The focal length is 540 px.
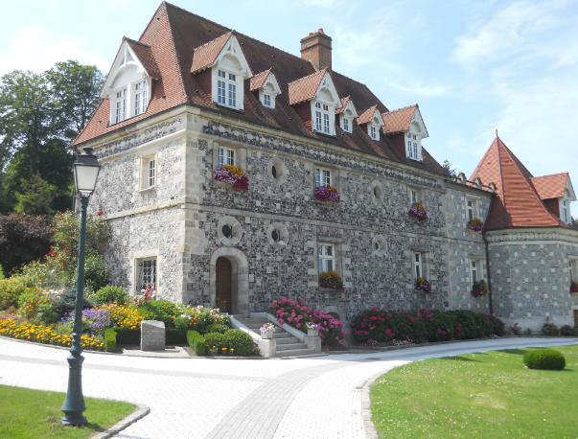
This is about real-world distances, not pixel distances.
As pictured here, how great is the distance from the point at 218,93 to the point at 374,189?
8806mm

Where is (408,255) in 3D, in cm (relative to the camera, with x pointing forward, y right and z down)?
(2491, 548, 164)

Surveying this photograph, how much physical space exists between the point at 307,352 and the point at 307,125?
9434 mm

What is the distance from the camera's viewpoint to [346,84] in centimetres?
2847

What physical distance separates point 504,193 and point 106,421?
28644 mm

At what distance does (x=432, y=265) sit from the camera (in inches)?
1033

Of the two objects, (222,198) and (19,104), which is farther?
(19,104)

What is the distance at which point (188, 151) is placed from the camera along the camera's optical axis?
56.8ft

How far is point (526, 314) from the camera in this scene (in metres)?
28.3

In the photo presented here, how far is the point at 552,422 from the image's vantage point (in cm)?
861

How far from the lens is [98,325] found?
49.4 ft

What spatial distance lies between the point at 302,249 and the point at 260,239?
2.11m

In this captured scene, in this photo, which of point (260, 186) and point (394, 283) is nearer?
point (260, 186)

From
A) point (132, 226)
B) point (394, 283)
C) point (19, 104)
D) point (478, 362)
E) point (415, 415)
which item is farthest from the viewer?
point (19, 104)

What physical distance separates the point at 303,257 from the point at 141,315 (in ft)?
22.0

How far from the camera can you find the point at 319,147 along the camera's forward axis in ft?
71.2

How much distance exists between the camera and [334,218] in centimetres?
2178

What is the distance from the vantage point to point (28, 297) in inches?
675

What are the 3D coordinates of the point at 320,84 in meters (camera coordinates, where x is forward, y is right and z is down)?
(21.88, 1.27, -5.41)

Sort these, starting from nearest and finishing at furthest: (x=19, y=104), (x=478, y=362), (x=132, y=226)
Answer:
(x=478, y=362) → (x=132, y=226) → (x=19, y=104)

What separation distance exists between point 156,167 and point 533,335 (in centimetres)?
2077

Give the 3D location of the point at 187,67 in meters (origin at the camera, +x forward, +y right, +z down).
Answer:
(19.41, -3.62, -5.42)

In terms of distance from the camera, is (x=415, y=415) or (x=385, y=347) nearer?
(x=415, y=415)
